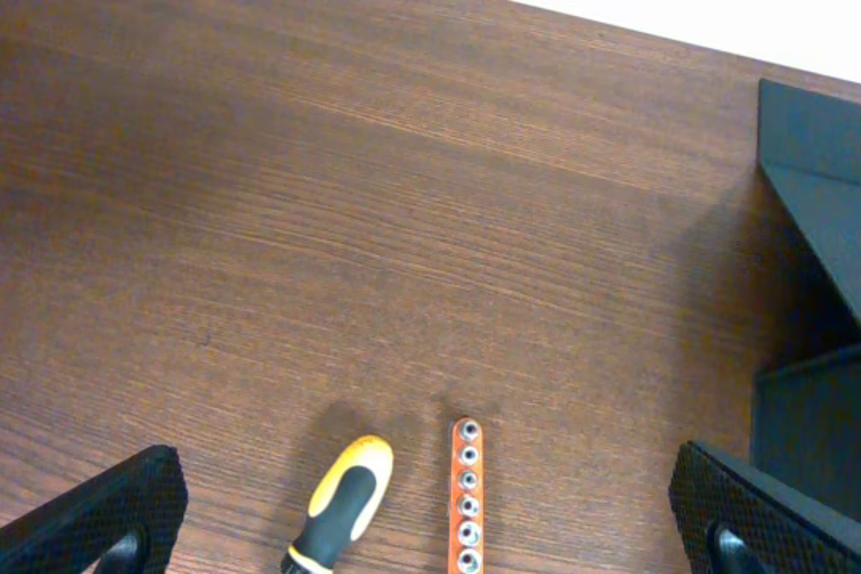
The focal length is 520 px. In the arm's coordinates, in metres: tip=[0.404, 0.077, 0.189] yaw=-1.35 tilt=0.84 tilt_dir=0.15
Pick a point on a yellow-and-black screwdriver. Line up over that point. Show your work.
Yellow-and-black screwdriver: at (346, 496)
Where the gripper would land: (404, 485)
Gap right in the image ≈ -0.028 m
Gap up in the image ≈ -0.005 m
Image right, in the arm's axes = (cos(yaw), sin(yaw)) = (cos(-1.35), sin(-1.35)) = (0.219, -0.976)
Image up, in the arm's axes = (-sin(yaw), cos(yaw)) = (0.976, 0.219)
Move = gap right · image right + gap up · image up = -0.028 · (0.219, -0.976) + (-0.005) · (0.976, 0.219) = (-0.011, 0.026) m
New position = tip + move = (0.404, 0.077) + (-0.011, 0.026) = (0.393, 0.103) m
Length of the move = √((-0.011)² + 0.026²) = 0.028 m
Lined up before moving (within 0.02 m)? 0.028 ≥ 0.02, so no
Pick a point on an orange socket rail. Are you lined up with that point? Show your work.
Orange socket rail: at (467, 432)
Where the gripper would land: (404, 485)
Gap right in the image ≈ 0.033 m
Gap up in the image ≈ 0.027 m
Image right, in the arm's axes = (cos(yaw), sin(yaw)) = (cos(-1.35), sin(-1.35)) = (0.219, -0.976)
Image up, in the arm's axes = (-sin(yaw), cos(yaw)) = (0.976, 0.219)
Move = gap right · image right + gap up · image up = 0.033 · (0.219, -0.976) + 0.027 · (0.976, 0.219) = (0.034, -0.026) m
New position = tip + move = (0.404, 0.077) + (0.034, -0.026) = (0.438, 0.051) m
Length of the move = √(0.034² + (-0.026)²) = 0.043 m
Lined up (within 0.02 m)? 0.043 ≥ 0.02, so no
